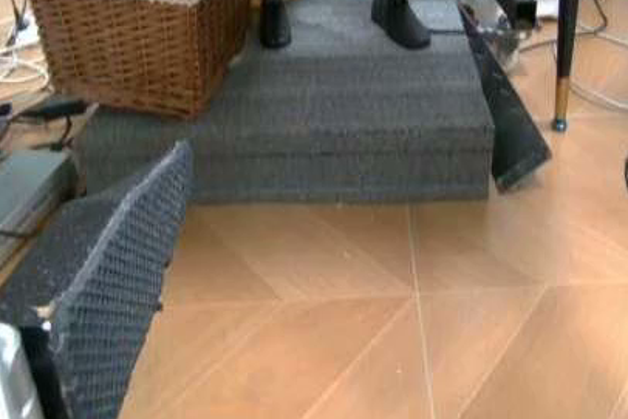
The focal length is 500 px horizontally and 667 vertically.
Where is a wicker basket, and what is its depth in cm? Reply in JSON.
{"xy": [122, 45], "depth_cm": 88.4}
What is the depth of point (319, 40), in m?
1.15
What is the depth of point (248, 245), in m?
0.86
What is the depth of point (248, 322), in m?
0.74
